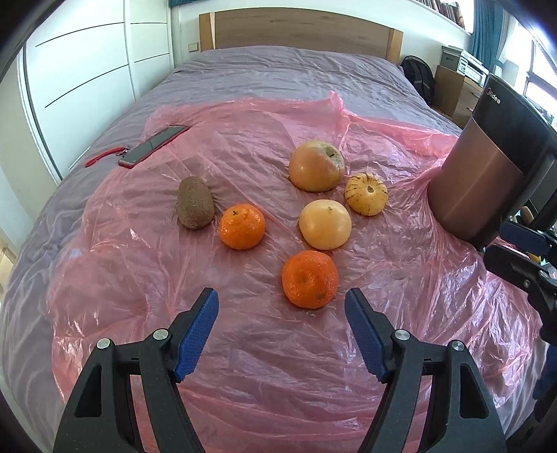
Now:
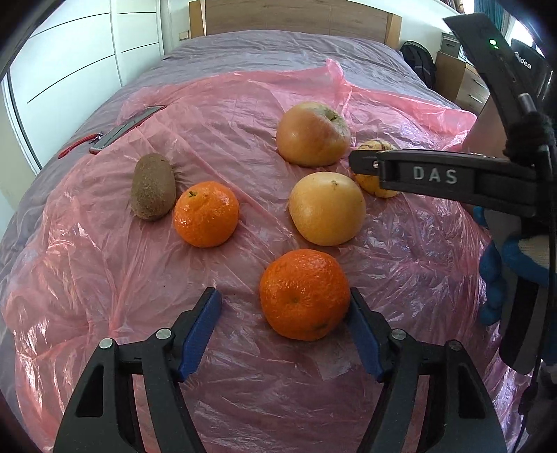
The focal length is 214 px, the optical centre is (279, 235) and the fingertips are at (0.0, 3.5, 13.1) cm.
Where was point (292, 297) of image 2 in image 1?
[303, 278]
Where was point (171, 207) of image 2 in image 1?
[211, 220]
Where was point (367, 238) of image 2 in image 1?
[352, 245]
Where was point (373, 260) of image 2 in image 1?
[355, 259]
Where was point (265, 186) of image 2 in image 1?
[281, 207]
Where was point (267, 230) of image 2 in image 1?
[284, 239]
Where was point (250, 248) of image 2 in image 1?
[273, 250]
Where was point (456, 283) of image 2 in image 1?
[421, 277]
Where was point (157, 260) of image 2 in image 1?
[206, 258]
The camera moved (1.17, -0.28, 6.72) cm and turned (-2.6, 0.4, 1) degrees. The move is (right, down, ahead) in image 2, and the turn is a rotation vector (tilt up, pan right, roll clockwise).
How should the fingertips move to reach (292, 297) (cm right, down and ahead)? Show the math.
Match in image 1: (303, 278)
Lens distortion: small
With the camera's turn undone = (303, 278) rotated by (2.6, -0.4, -1) degrees = (302, 268)
Parallax in y = 268 - 297 = -29 px
Pixels from centre = 268 - 235 = 33 px
Depth = (focal length · move down - pixels from centre · move ahead) / parallax = (214 · (-0.28) - 33 · 6.72) / (-29) = (-59.92 - 221.76) / (-29) = -281.68 / (-29) = 9.7 cm
Right of the camera = (x - centre x) · depth / focal length = (292 - 279) · 9.7 / 214 = 0.6 cm
Down from the camera = (y - centre y) · depth / focal length = (297 - 235) · 9.7 / 214 = 2.8 cm
From the fingertips = (right, down, depth) - fingertips = (0.6, 2.8, 9.7) - (0.0, 3.5, 13.1) = (0.6, -0.7, -3.4) cm
Would the fingertips close on that exact spot? maybe
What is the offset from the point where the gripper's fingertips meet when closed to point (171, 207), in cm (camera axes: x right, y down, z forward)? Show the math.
Match in image 1: (211, 220)
Lens distortion: too large to triangulate
Depth ≈ 15.6 cm
Right of the camera ≈ -8.7 cm
Down from the camera ≈ -2.2 cm
From the fingertips = (right, down, depth) - fingertips = (-8.7, -2.2, 15.6) - (0.0, 3.5, 13.1) = (-8.7, -5.7, 2.5) cm
Would the fingertips close on that exact spot? no
